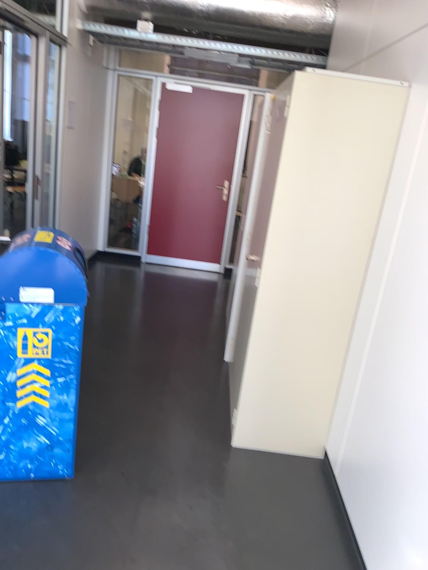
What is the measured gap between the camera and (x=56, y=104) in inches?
149

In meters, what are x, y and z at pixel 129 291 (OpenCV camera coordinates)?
(-0.85, 0.08, 4.72)

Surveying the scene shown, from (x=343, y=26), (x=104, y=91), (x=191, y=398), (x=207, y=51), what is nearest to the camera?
(x=191, y=398)

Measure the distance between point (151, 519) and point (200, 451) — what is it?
1.72ft

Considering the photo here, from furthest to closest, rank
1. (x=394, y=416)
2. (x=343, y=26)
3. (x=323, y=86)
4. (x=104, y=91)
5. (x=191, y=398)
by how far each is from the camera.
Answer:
(x=104, y=91) → (x=343, y=26) → (x=191, y=398) → (x=323, y=86) → (x=394, y=416)

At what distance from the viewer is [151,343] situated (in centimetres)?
371

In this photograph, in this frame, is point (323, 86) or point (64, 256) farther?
point (323, 86)

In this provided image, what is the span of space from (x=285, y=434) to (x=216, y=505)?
605 millimetres

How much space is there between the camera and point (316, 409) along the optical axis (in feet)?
8.30

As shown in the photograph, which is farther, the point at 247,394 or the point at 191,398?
the point at 191,398

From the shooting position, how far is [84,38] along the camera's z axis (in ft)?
13.7

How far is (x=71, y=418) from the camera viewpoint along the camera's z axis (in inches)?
82.6

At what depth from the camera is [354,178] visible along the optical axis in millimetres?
2178

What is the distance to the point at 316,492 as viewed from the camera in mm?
2322

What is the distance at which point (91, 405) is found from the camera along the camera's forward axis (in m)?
2.76

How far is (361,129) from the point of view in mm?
2115

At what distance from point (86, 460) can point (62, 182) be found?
2.74 metres

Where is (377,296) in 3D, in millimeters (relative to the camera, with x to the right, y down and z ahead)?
(715, 57, 2098)

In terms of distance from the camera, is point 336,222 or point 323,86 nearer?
point 323,86

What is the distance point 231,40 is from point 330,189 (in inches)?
100

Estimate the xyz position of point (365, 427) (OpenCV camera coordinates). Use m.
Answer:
(0.64, 0.61, 2.01)

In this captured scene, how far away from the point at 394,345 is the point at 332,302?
56 centimetres

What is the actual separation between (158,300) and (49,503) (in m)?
2.71
